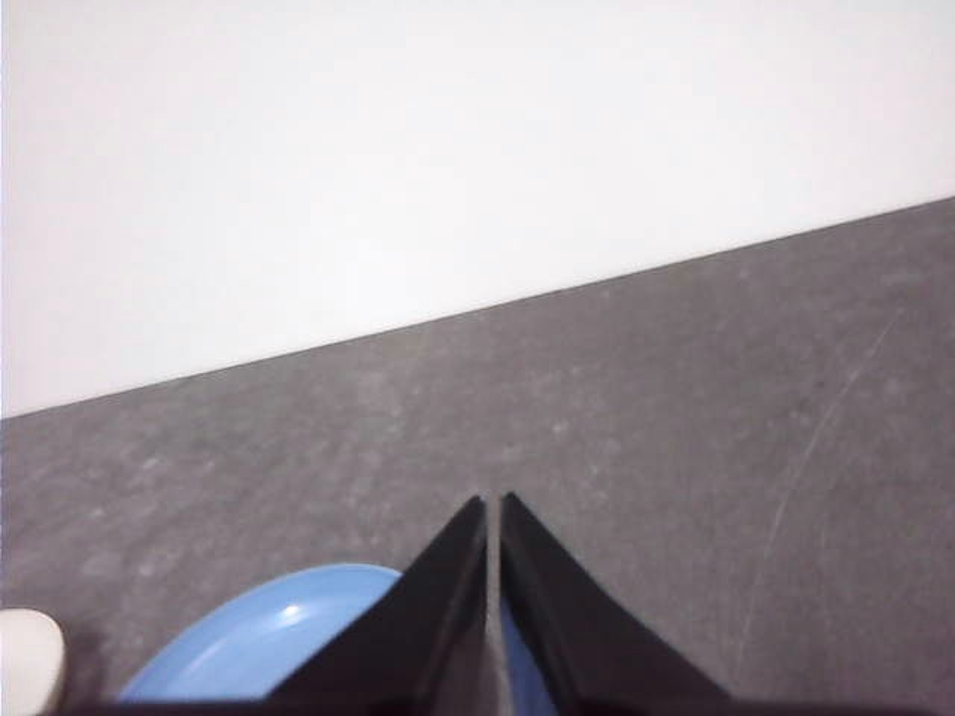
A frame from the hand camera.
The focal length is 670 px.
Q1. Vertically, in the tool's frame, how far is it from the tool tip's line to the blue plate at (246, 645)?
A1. Target offset 0.227 metres down.

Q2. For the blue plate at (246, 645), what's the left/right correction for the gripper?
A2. Estimate: 0.142 metres to the left.

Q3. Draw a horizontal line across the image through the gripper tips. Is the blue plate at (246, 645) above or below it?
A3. In the image, the blue plate at (246, 645) is below the gripper tips.

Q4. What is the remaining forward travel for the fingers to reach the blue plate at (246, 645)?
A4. 0.202 metres forward.

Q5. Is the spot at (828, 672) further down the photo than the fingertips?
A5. Yes.

